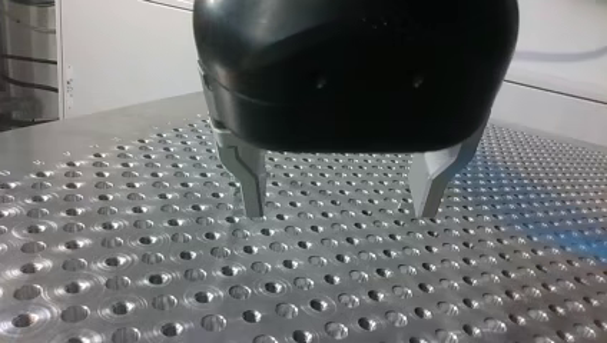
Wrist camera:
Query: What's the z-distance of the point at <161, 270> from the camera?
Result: 0.174 meters
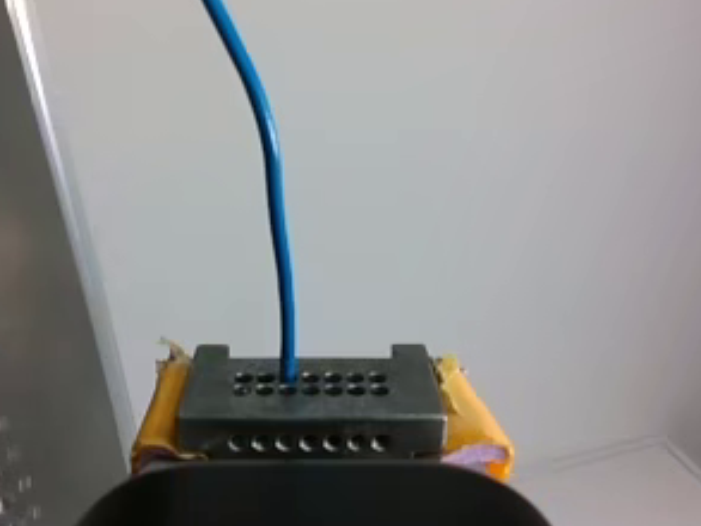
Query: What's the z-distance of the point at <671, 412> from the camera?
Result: 1.561 meters
